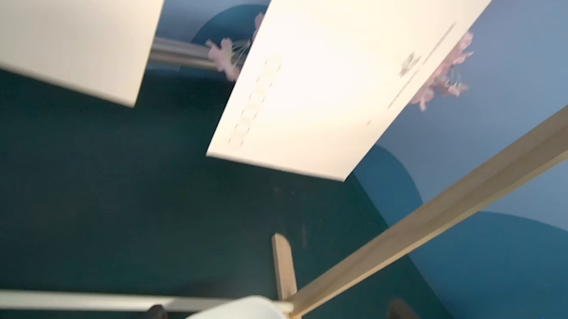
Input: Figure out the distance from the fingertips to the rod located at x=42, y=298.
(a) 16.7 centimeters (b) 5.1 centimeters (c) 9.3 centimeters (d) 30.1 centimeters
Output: d
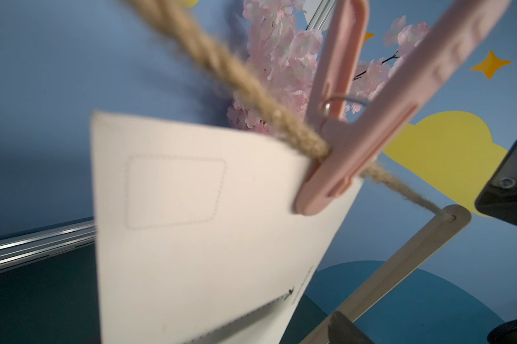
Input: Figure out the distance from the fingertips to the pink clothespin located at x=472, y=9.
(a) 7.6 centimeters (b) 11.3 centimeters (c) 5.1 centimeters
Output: b
